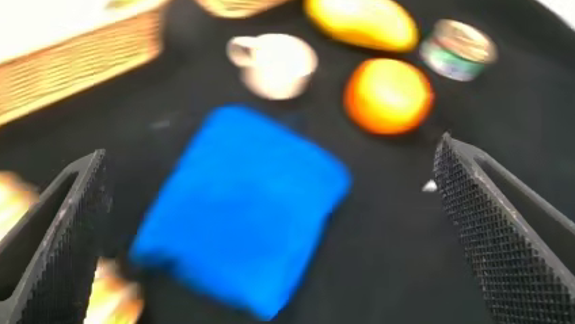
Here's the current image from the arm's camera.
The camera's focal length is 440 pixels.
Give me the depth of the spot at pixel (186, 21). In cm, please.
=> Roughly 44.8 cm from the viewpoint.
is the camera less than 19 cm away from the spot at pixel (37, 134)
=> No
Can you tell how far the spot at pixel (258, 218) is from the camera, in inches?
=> That's 12.1 in.
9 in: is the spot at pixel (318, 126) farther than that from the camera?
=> Yes
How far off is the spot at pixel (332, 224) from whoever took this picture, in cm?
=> The depth is 37.0 cm.
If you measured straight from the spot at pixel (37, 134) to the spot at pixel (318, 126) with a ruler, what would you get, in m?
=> It comes to 0.248 m.
